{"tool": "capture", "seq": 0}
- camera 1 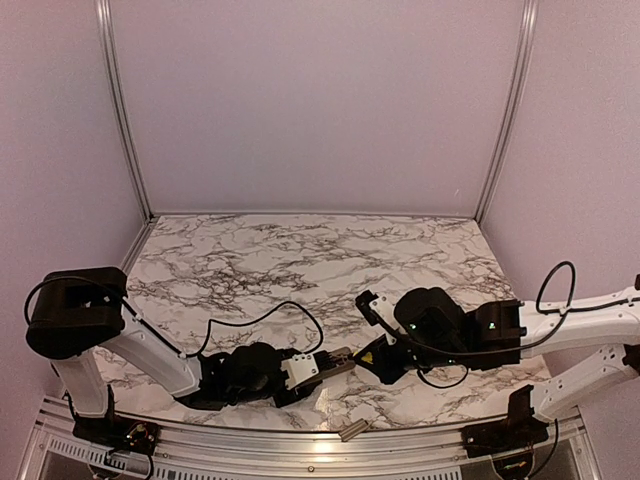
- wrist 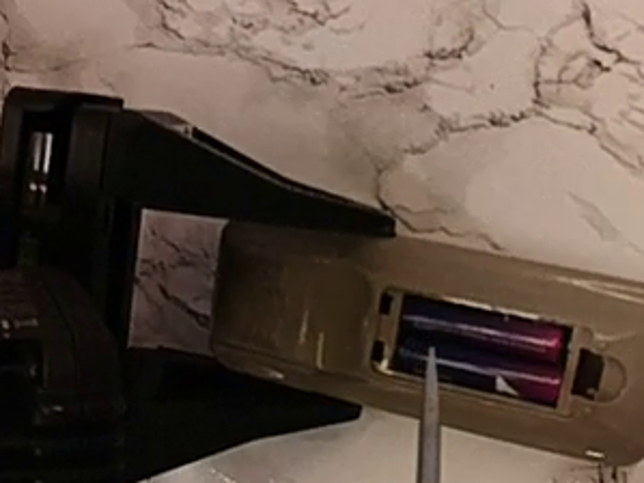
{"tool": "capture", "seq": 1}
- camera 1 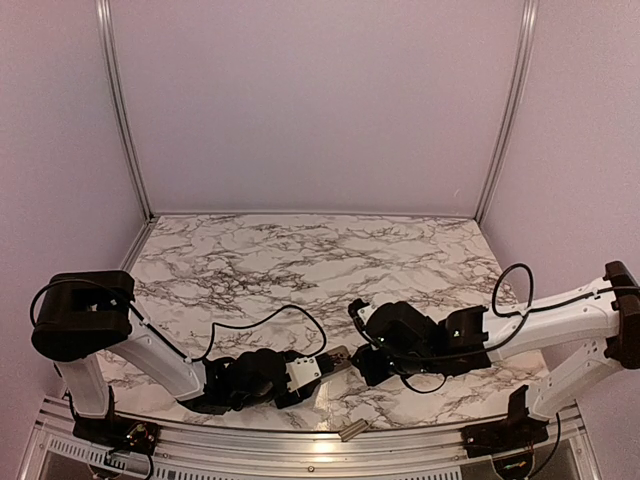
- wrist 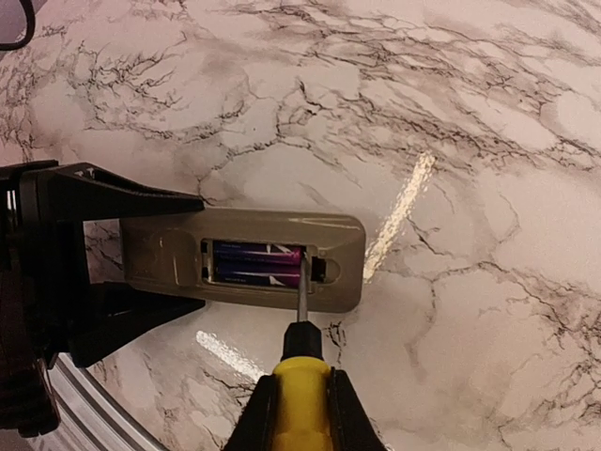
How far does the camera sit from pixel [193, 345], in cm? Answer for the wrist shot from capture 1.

17.6 cm

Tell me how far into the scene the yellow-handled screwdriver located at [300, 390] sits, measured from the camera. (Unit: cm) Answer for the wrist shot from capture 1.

8.1 cm

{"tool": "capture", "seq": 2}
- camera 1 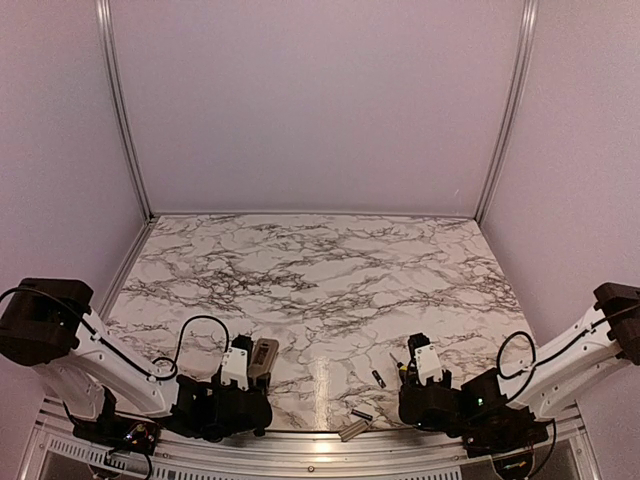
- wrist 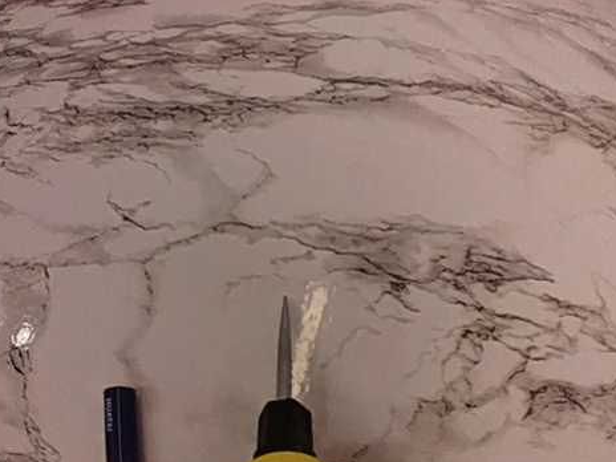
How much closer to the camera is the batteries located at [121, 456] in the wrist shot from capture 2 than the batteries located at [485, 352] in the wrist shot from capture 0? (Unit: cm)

7.0 cm

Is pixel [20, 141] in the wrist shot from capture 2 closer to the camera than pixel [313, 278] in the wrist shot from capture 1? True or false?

False

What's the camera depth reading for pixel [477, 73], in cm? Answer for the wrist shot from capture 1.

18.2 cm

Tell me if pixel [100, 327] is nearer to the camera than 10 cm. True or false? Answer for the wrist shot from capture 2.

False

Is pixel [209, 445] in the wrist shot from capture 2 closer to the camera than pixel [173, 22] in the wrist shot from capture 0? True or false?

True

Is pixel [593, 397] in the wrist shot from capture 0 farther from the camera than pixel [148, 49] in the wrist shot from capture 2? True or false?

False

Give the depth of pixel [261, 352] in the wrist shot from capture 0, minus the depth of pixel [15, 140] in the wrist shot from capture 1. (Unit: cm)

-5.1 cm

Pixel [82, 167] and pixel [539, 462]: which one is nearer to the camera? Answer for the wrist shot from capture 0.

Pixel [82, 167]

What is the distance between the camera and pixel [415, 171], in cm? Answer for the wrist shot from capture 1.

17.6 cm

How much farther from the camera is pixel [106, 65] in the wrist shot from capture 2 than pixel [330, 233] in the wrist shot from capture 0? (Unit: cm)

3.6 cm

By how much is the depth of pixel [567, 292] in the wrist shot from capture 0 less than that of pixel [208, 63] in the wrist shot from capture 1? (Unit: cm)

4.4 cm

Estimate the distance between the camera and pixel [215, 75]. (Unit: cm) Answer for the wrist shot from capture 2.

23.4 cm

